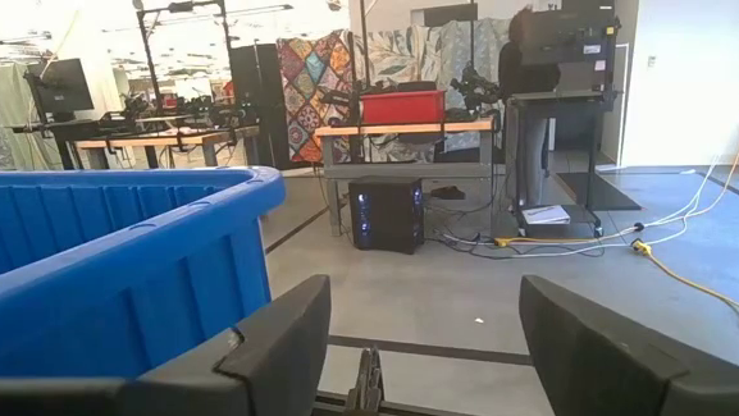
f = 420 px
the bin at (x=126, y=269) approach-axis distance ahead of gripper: 38 millimeters
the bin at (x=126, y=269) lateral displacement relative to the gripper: 106 millimeters to the left
